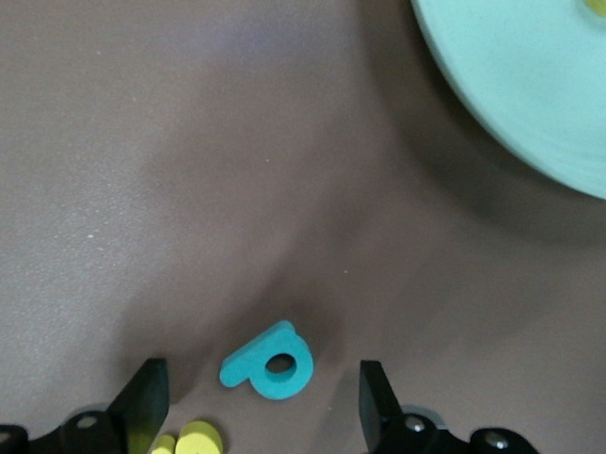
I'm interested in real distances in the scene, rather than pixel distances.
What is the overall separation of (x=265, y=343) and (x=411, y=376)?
0.204 ft

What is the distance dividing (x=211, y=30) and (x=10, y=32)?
0.07 m

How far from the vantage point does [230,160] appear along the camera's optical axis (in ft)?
0.49

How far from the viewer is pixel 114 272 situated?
0.15 meters

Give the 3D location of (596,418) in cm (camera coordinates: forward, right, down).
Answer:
(18.1, 12.8, 8.3)

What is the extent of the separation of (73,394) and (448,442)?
0.13 metres

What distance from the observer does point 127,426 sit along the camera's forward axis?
0.12 metres

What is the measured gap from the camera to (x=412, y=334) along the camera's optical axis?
16.5 centimetres

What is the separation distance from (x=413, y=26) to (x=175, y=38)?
0.283ft

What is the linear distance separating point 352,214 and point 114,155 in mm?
88

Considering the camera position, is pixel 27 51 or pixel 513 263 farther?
pixel 513 263

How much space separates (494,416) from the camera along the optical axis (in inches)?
6.84

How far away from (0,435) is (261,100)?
0.12 meters

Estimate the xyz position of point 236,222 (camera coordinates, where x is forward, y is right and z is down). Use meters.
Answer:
(0.151, -0.024, -0.002)

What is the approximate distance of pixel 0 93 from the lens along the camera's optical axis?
0.446 feet

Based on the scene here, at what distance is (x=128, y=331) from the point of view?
14.9 cm

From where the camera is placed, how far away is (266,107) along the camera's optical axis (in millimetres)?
148

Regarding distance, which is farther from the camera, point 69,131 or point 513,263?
point 513,263

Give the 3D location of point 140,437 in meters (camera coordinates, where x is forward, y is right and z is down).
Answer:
(0.124, -0.050, 0.065)

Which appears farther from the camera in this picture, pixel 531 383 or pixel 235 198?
pixel 531 383

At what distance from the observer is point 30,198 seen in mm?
140
